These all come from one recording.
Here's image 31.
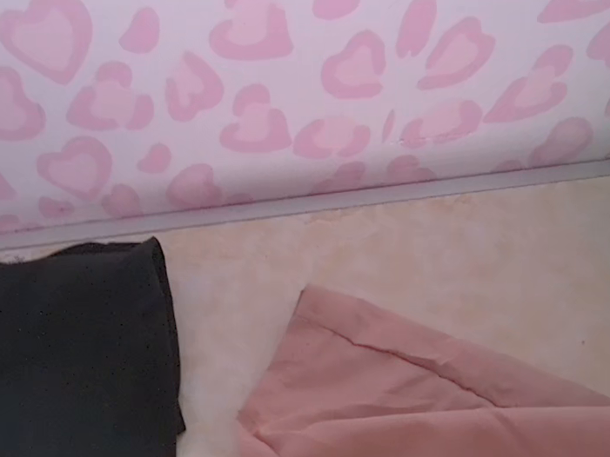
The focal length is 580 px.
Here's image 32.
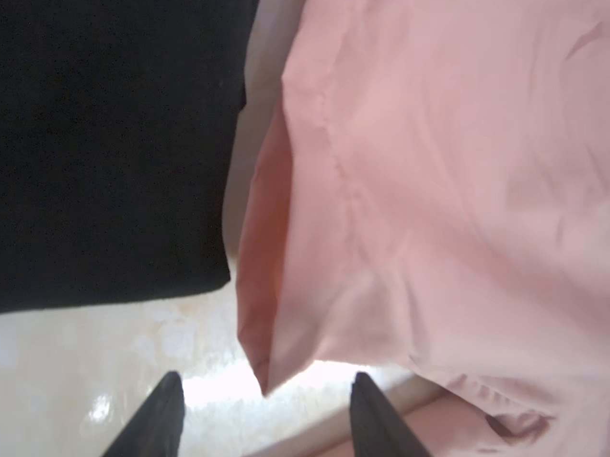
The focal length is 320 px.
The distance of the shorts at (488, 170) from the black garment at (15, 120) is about nineteen centimetres.
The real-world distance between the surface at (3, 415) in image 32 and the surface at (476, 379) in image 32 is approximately twenty-one centimetres.
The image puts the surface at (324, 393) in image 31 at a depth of forty-nine centimetres.
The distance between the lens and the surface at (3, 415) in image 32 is eleven centimetres.
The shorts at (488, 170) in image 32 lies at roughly seventeen centimetres from the camera.
